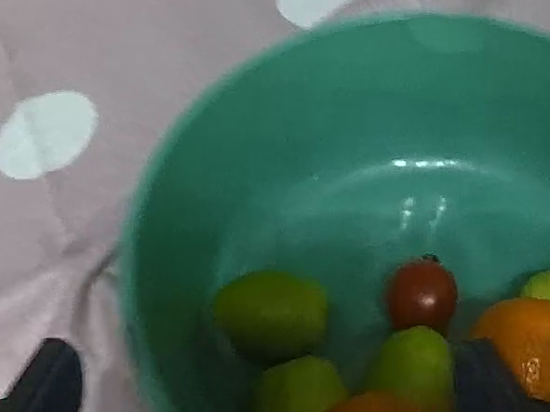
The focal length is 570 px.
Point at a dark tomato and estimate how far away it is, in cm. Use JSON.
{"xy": [422, 287], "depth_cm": 20.5}
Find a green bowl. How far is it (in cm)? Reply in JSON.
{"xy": [370, 145], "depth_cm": 25.2}
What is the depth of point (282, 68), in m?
0.221
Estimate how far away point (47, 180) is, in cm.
29.6
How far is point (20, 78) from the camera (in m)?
0.354
